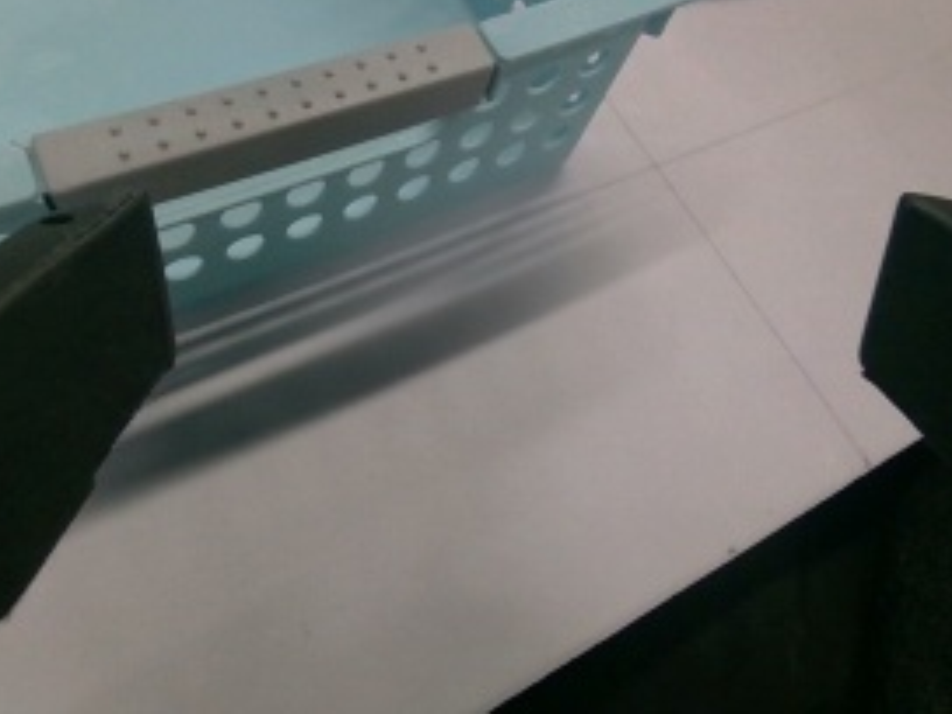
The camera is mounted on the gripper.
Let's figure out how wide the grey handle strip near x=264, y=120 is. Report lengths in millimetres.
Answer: approximately 14 mm
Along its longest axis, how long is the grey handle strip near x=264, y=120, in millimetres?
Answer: approximately 79 mm
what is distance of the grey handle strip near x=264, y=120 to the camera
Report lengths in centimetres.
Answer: approximately 12.5 cm
